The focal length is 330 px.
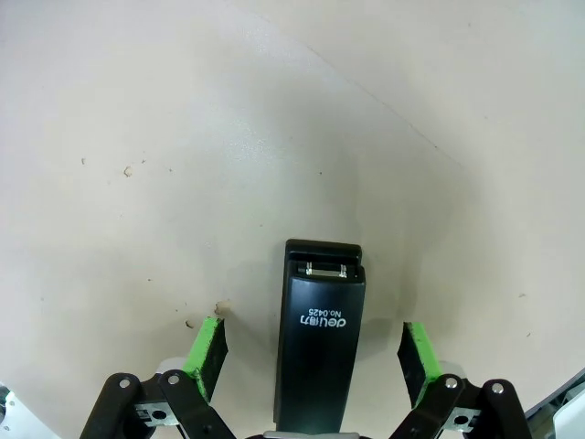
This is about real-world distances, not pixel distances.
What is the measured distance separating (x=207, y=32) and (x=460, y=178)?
0.381 feet

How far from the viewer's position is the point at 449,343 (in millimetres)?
147

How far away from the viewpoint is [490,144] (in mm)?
113

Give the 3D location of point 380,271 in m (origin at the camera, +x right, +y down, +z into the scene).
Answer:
(0.040, 0.018, 0.139)

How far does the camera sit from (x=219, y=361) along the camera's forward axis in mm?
128

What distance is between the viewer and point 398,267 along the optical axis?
137mm

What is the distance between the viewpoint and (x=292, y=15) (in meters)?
0.108

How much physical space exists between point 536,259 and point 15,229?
296 millimetres

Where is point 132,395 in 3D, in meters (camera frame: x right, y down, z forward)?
(-0.046, 0.050, 0.085)

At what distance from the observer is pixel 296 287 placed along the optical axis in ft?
0.380

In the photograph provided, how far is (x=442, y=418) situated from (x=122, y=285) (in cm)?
16.0

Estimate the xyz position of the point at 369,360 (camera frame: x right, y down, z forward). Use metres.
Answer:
(0.042, 0.066, 0.157)

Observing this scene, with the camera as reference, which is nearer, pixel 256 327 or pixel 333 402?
pixel 333 402

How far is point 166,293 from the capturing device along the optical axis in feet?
0.526

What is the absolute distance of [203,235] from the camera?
0.145 meters

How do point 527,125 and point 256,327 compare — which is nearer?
point 527,125

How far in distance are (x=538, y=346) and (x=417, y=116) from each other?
0.145 metres

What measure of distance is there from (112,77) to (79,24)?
0.038 meters

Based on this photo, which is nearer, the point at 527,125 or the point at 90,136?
the point at 527,125

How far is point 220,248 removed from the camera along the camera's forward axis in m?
0.146
